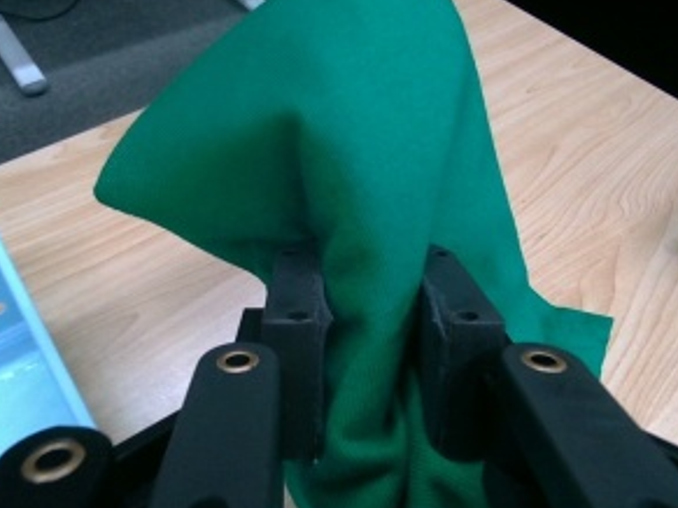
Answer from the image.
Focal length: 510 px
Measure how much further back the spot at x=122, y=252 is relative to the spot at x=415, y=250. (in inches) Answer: 9.3
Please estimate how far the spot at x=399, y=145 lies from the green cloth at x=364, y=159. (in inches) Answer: 0.3
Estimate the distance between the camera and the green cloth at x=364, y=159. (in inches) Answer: 3.6
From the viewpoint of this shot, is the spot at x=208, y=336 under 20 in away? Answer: Yes.
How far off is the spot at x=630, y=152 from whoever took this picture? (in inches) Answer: 17.8
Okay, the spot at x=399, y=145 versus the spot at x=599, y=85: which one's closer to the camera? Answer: spot at x=399, y=145
